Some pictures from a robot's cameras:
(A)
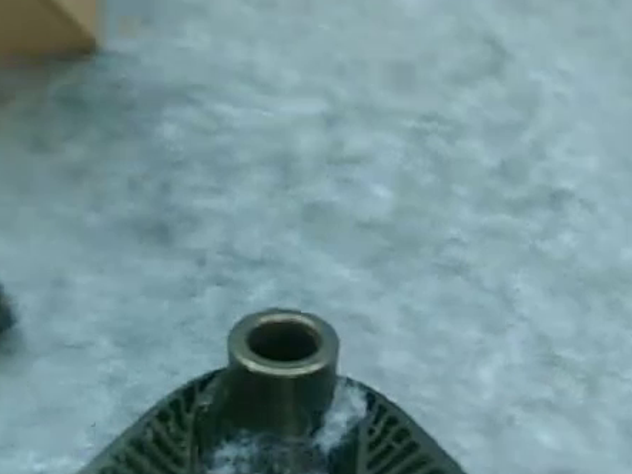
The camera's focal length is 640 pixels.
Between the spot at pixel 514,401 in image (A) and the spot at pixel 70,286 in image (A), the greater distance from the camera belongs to the spot at pixel 70,286 in image (A).
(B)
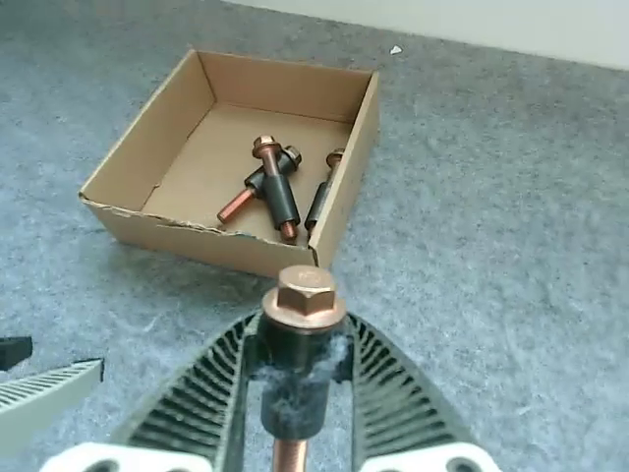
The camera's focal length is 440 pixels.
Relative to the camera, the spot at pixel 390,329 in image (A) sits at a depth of 16.3 centimetres.
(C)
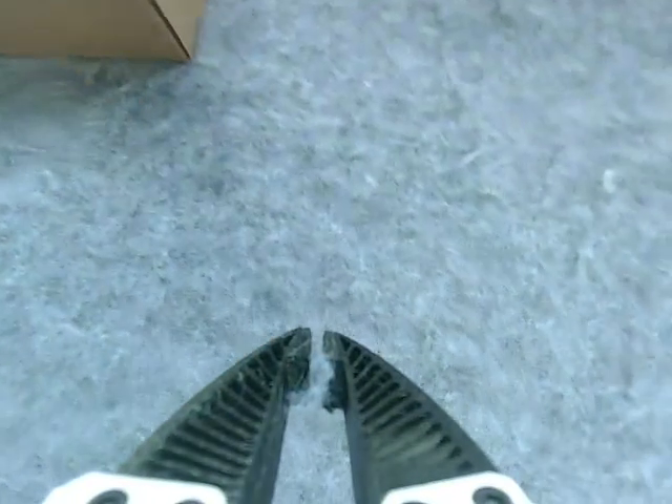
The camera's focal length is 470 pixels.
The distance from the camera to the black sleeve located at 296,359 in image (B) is 10.9 centimetres.
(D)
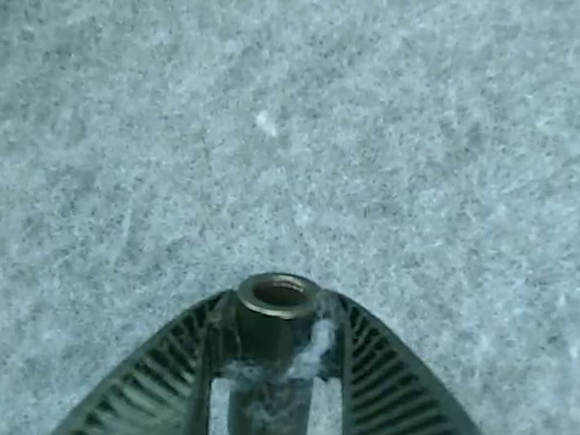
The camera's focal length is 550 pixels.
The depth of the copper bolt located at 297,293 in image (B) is 10.7 centimetres.
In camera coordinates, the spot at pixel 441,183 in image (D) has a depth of 14.9 centimetres.
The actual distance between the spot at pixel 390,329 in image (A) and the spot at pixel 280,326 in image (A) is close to 5.6 centimetres.
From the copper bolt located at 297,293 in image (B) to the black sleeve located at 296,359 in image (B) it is 1.7 centimetres.
